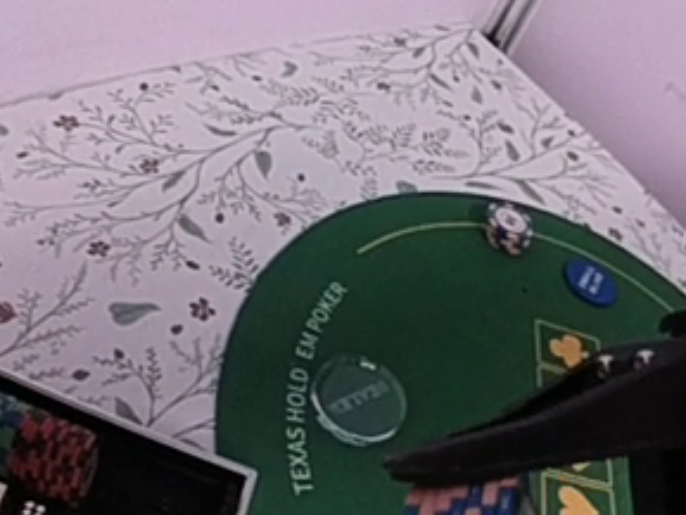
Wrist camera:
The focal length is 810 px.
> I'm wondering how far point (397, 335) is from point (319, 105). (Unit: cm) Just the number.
24.4
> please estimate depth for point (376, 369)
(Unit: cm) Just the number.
51.3
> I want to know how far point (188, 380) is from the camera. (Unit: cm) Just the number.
47.2
